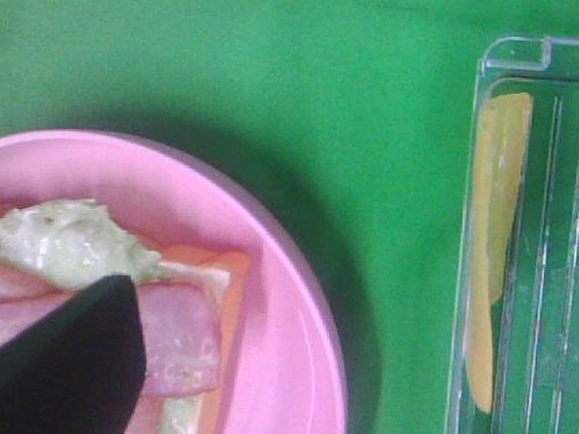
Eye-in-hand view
What 3D move, in the hand's own frame, puts the fingertips on the plate at <285, 411>? (in m) -> Left: 0.04 metres, down: 0.14 metres, forward: 0.12 metres
